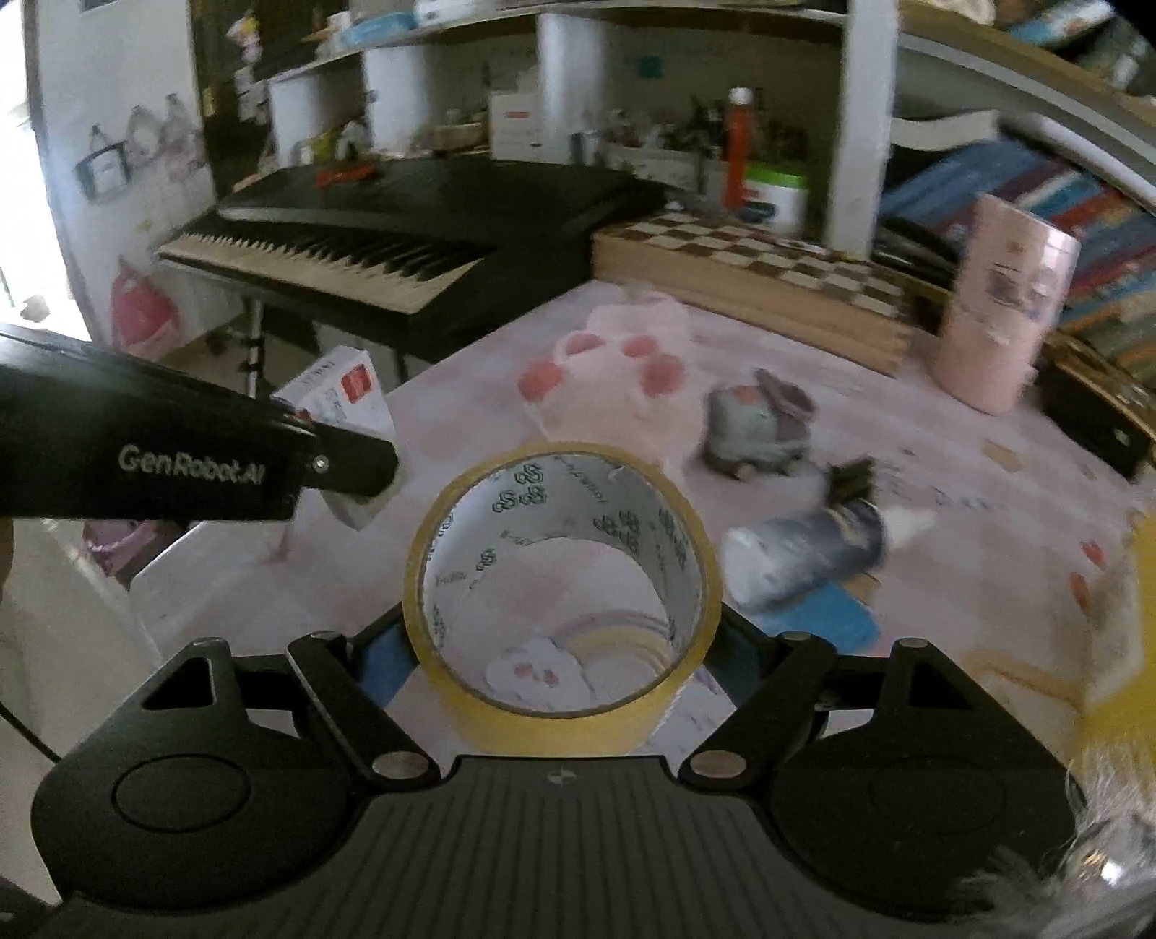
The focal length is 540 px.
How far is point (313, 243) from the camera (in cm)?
58.8
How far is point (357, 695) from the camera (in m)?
0.07
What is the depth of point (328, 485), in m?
0.13
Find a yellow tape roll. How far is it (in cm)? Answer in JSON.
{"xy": [548, 490], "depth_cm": 15.1}
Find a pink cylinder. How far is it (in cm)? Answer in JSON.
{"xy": [1005, 331], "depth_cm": 28.2}
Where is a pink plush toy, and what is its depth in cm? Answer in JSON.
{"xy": [623, 383], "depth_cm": 22.9}
